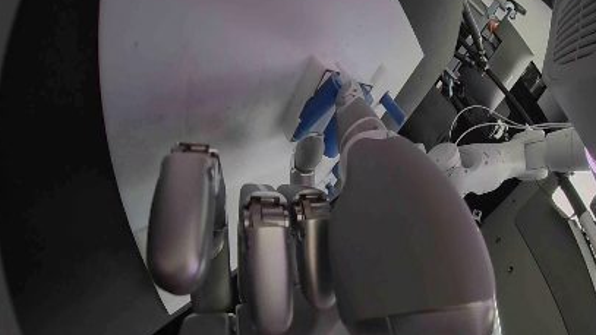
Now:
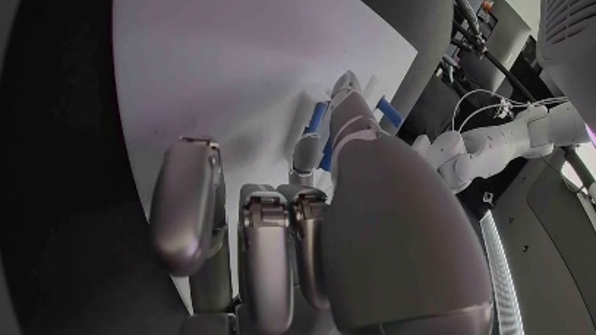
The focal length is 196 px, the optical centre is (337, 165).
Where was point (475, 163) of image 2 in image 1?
[469, 177]
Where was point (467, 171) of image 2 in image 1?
[462, 185]
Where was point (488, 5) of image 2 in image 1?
[493, 25]
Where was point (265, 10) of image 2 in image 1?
out of view
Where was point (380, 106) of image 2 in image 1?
[383, 101]
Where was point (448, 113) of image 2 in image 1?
[445, 126]
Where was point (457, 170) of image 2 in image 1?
[452, 182]
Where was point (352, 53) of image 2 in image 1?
[359, 39]
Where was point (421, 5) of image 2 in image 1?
[431, 6]
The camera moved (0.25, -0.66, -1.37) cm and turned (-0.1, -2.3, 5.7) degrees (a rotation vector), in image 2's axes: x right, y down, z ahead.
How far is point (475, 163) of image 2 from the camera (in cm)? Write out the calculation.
Same point in image 1: (469, 177)
Lens distortion: too large to triangulate
Depth by eye ≈ 42.8 cm
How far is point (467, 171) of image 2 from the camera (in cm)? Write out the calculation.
Same point in image 1: (462, 185)
Lens distortion: too large to triangulate
Depth by eye ≈ 43.2 cm
